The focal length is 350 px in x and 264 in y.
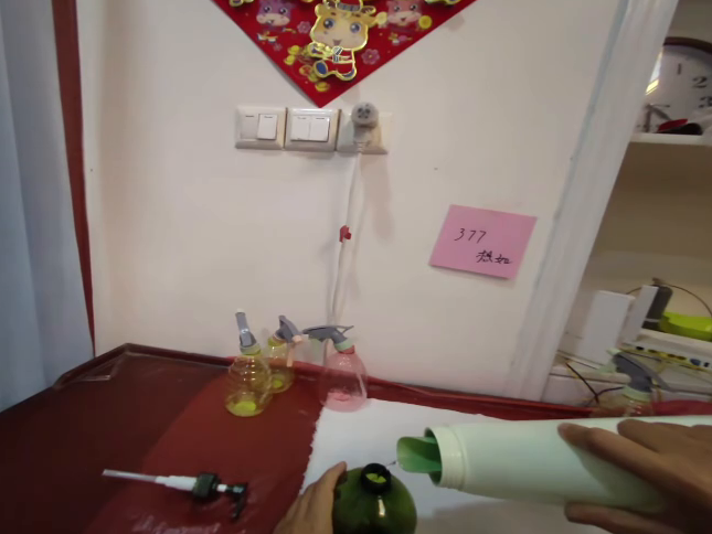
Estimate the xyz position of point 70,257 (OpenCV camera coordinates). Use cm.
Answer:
(-47.7, -2.1, 53.7)

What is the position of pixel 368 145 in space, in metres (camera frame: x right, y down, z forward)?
(0.017, -0.249, 0.536)

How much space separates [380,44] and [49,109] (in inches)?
19.45

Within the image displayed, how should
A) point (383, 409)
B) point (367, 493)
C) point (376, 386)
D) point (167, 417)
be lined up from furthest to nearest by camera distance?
point (376, 386) > point (383, 409) > point (167, 417) > point (367, 493)

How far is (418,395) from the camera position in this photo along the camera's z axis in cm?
64.7

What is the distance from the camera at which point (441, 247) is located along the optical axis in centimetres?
60.5

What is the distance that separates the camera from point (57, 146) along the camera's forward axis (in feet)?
1.54

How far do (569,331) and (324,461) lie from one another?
0.55 m

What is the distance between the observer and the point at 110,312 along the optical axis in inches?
26.95

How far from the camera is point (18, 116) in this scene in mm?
404

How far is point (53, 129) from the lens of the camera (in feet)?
1.51

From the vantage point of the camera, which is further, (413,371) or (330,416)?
(413,371)

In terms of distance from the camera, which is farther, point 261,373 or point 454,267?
point 454,267

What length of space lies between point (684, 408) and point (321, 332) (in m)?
0.67

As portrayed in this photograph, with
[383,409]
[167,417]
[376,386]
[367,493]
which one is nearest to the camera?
[367,493]

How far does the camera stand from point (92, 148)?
581mm

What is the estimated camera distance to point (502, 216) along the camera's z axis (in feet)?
1.92

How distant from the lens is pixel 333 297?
63.1cm

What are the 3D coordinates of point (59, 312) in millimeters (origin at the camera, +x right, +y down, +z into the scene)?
(-494, 100, 536)

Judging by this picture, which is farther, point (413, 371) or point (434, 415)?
point (413, 371)

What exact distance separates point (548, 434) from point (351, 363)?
35.1 cm

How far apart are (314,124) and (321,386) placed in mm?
573

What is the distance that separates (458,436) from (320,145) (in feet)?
1.76
